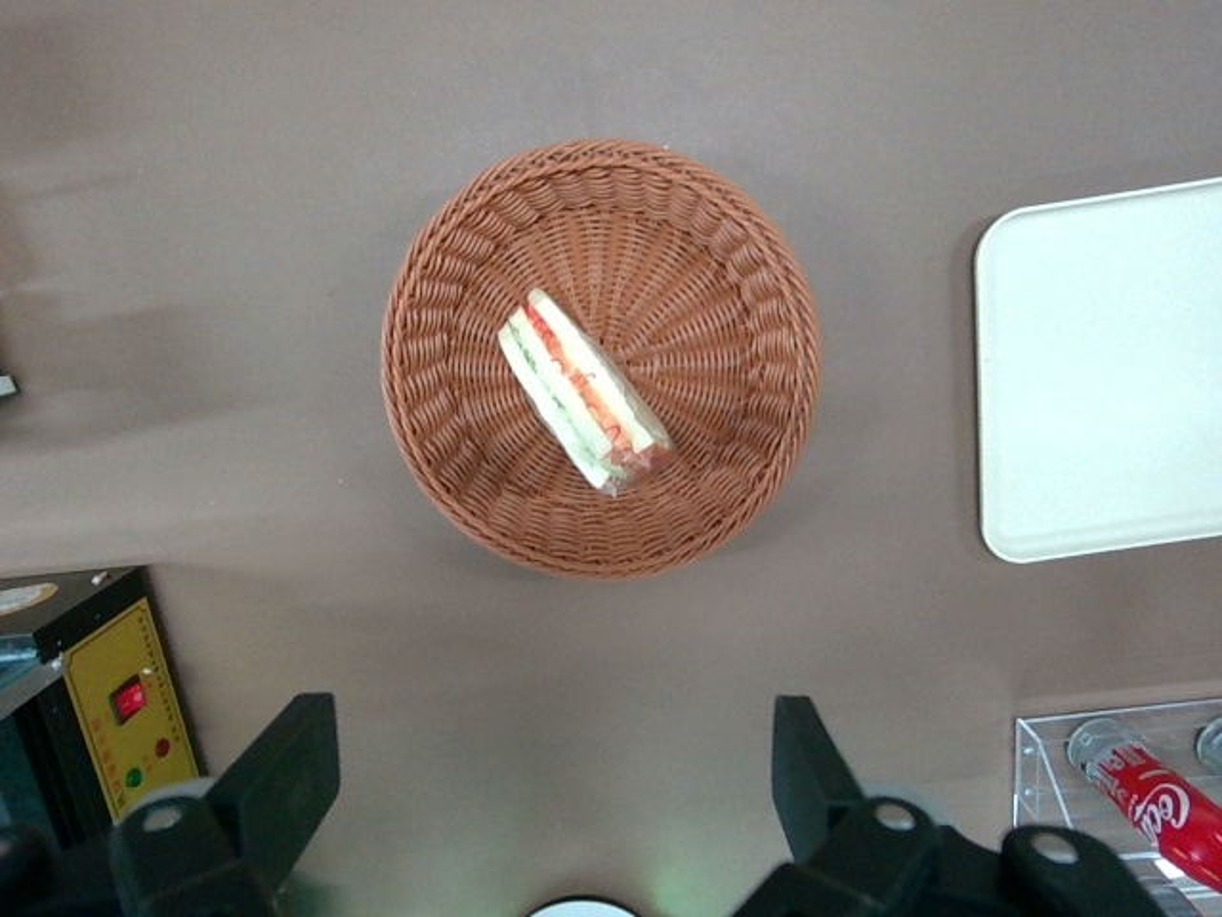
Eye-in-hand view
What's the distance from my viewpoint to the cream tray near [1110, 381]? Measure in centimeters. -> ~54.7 centimeters
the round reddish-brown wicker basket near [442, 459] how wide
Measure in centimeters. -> ~28.9 centimeters
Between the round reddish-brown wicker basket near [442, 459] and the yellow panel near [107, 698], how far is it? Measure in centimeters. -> ~29.8 centimeters
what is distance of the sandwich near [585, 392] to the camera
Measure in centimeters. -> ~46.0 centimeters
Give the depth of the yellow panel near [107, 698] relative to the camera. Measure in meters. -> ~0.530 meters
